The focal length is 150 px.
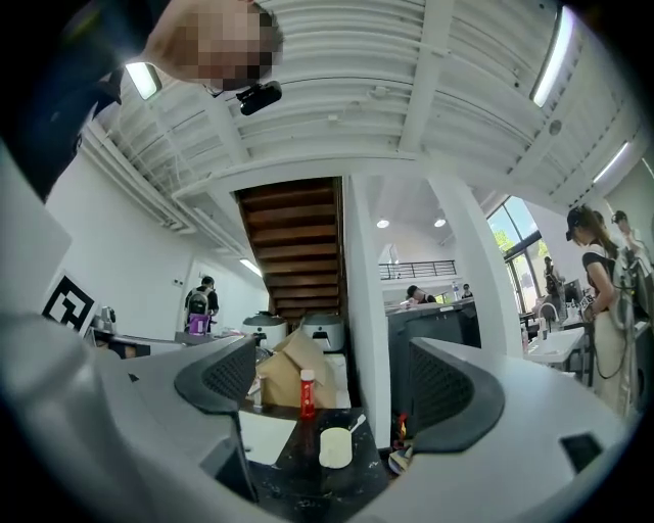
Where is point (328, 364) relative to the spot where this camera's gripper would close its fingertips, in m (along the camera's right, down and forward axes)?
(0.010, 0.735, 0.966)

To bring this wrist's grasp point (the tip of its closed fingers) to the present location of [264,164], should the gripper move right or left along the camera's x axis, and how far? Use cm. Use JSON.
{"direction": "left", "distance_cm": 59.9}

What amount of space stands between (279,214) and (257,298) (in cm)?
294.7

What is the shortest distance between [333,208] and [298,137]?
2.882 ft

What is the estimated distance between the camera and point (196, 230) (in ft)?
6.118

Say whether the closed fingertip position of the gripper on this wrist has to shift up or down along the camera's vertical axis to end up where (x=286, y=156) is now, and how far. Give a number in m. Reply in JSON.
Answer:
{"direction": "up", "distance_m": 1.029}

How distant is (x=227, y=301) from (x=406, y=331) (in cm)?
336.1

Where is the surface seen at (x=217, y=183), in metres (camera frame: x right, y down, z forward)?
(-1.196, -0.858, 1.345)

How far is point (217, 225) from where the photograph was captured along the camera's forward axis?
1908 millimetres

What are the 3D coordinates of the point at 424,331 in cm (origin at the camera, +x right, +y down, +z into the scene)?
(64.2, 45.8, 88.2)

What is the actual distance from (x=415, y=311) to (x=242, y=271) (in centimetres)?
375.6

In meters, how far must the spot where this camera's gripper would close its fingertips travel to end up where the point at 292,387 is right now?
0.750

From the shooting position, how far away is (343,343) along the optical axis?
5.317ft

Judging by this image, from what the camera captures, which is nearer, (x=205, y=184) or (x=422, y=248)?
(x=205, y=184)

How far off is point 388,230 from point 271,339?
20.779 ft

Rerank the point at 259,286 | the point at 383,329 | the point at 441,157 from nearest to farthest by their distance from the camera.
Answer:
1. the point at 383,329
2. the point at 441,157
3. the point at 259,286

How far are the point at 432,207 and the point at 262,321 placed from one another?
642.4 cm

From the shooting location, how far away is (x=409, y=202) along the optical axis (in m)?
4.876

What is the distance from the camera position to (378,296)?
3.145ft

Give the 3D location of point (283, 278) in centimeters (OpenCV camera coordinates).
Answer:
(-73.5, 25.7, 247.8)

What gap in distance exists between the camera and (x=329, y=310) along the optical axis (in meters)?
2.772

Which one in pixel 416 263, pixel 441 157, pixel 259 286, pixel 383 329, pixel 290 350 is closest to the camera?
pixel 290 350

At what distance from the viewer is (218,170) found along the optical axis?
1.371m

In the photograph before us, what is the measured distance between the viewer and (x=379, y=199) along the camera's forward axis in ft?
15.924

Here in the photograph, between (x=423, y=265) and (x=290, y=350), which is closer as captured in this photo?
(x=290, y=350)

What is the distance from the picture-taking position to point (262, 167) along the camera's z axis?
4.182 feet

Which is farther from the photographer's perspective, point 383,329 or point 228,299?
point 228,299
